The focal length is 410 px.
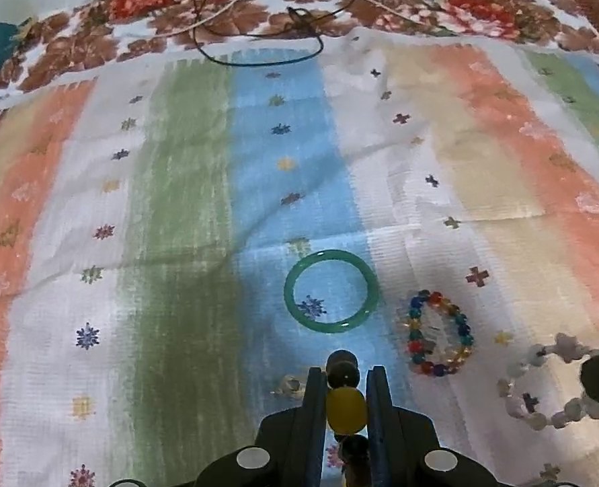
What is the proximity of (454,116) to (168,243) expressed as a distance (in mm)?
367

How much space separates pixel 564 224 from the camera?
1.187 ft

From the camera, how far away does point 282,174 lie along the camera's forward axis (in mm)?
413

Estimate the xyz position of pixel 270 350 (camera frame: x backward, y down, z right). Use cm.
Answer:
(-29.7, 7.8, -2.2)

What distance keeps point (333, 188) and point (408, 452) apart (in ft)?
1.091

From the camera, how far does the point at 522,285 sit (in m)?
0.318

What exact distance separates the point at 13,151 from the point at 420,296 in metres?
0.561

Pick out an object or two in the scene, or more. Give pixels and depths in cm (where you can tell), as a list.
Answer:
- striped cloth (177, 188): 40.6 cm
- pale beaded bracelet (543, 384)

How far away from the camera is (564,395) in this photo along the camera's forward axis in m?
0.252

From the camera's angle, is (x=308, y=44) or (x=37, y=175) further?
(x=308, y=44)

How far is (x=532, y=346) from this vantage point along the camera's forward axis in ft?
0.924

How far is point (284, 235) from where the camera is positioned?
14.24 inches

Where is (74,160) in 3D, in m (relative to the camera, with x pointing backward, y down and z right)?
(-0.447, -0.105, -0.276)

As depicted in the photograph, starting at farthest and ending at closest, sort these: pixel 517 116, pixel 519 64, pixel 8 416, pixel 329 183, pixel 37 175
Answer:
1. pixel 519 64
2. pixel 517 116
3. pixel 37 175
4. pixel 329 183
5. pixel 8 416

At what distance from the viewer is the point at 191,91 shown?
52.2cm

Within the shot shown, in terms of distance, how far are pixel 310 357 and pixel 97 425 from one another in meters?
0.169

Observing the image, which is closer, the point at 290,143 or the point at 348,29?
the point at 290,143

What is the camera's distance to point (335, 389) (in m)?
0.115
